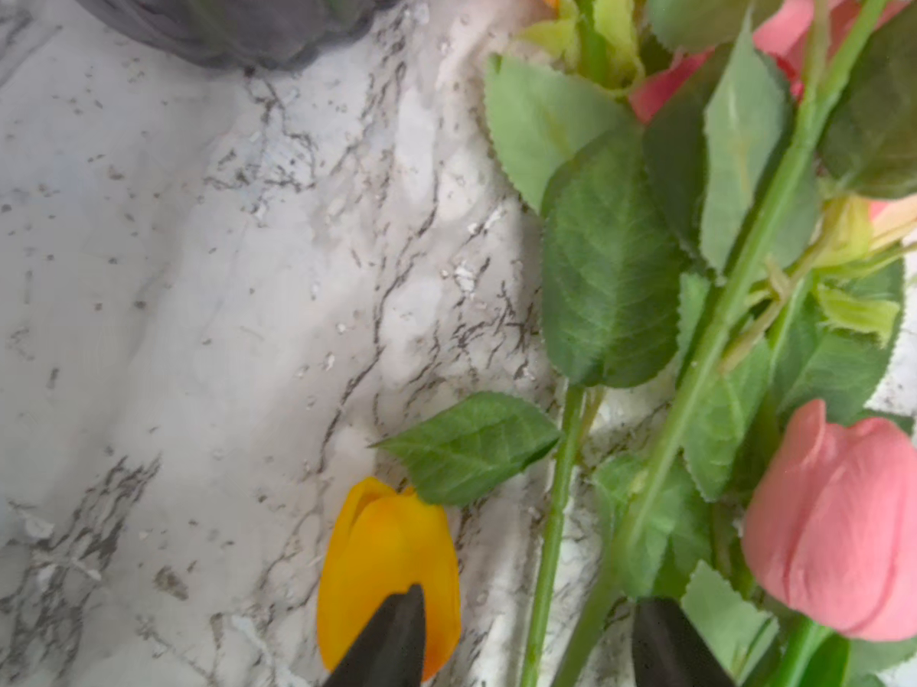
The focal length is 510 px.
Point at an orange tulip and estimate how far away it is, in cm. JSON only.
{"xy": [389, 551], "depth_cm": 11.7}
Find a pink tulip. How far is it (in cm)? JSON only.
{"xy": [848, 509], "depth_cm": 10.2}
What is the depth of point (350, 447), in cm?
14.5
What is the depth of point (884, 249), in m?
0.114
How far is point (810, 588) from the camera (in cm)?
10.2
